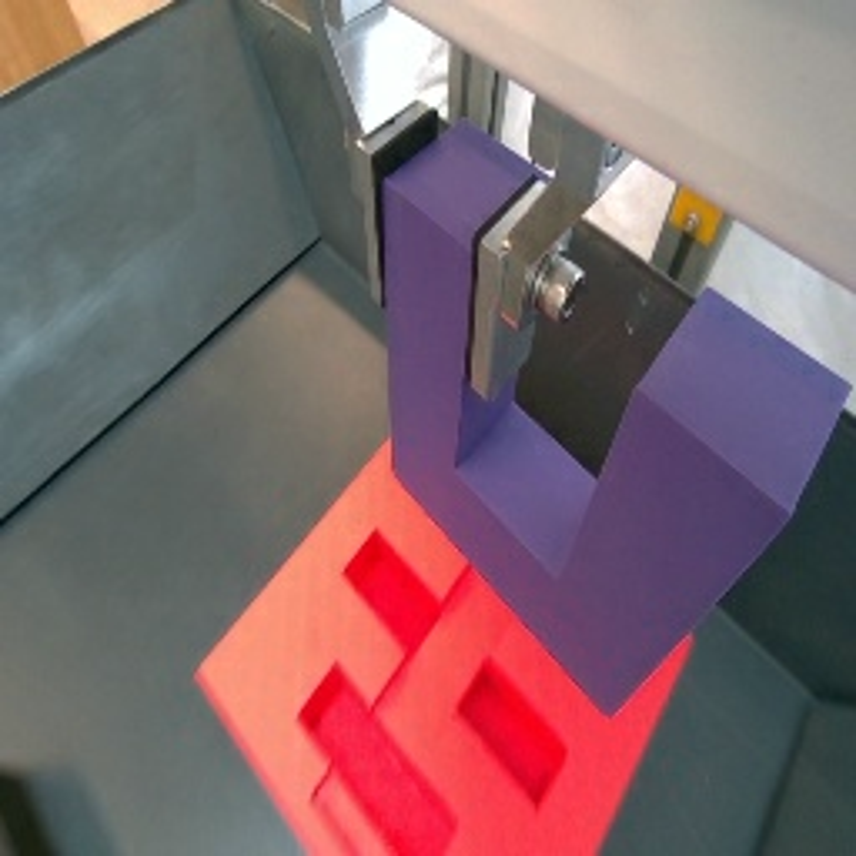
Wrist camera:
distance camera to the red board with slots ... 13.1 inches.
